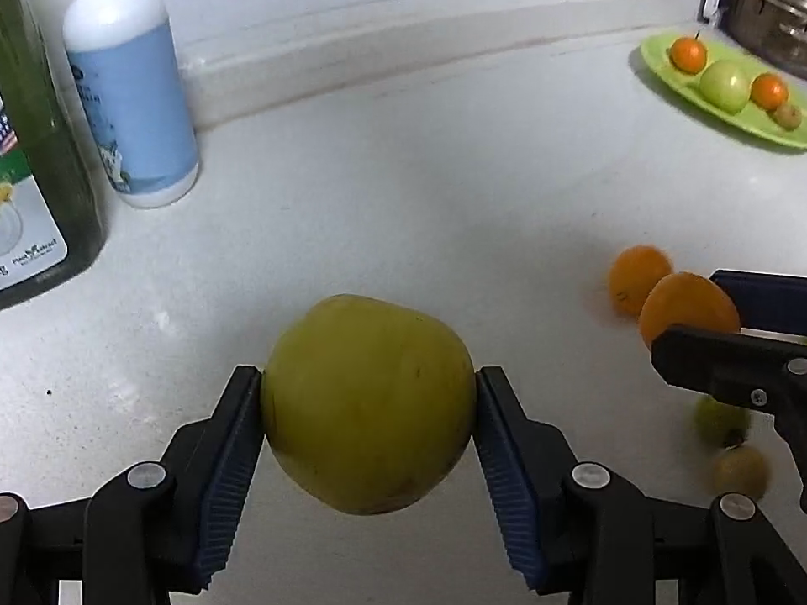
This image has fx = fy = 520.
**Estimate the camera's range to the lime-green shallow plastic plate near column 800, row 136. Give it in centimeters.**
35.4 cm

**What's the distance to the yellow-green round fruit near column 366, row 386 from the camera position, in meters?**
0.095 m

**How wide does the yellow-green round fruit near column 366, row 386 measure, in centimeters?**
4.5 cm

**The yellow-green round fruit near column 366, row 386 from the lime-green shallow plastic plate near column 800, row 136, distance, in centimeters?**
50.3 cm

